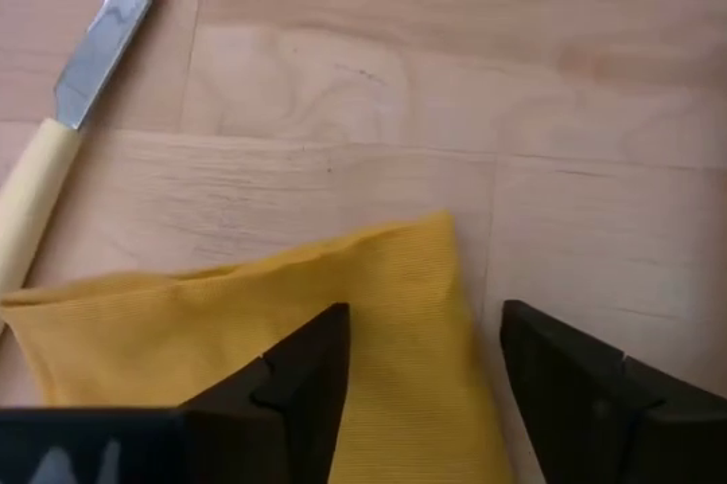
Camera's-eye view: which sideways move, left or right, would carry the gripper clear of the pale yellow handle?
right
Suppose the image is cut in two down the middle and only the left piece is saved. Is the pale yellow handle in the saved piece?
yes
